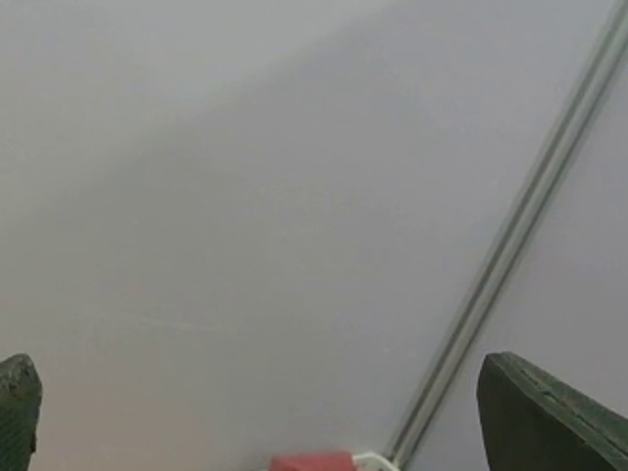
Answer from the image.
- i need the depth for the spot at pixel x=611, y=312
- 93.2 cm
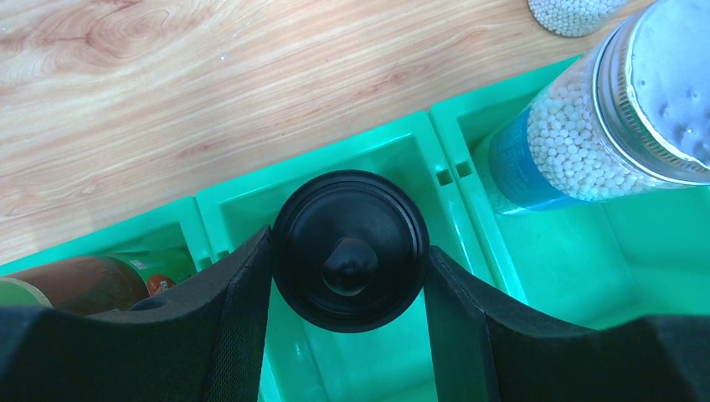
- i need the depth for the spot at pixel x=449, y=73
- 25.7 cm
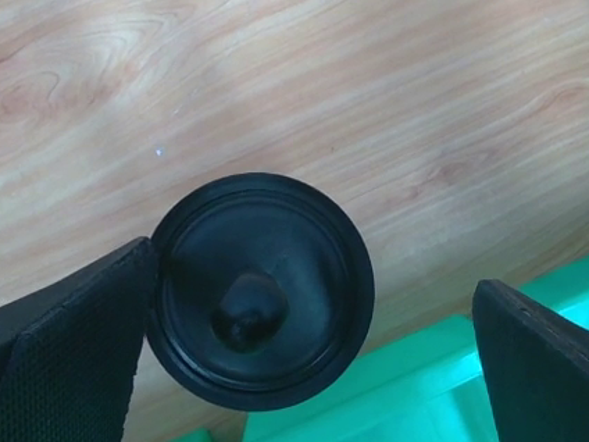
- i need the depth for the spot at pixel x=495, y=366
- 13.3 cm
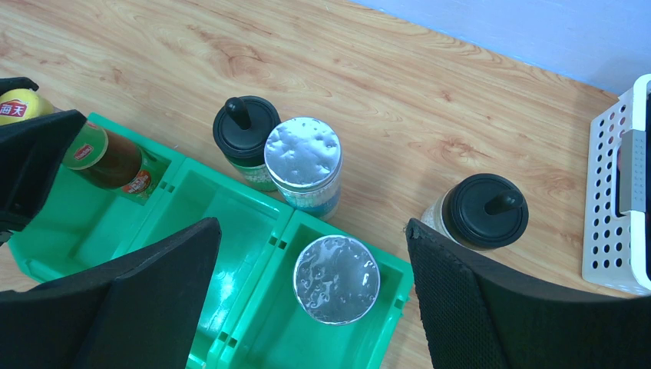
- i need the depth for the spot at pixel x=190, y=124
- 42.2 cm
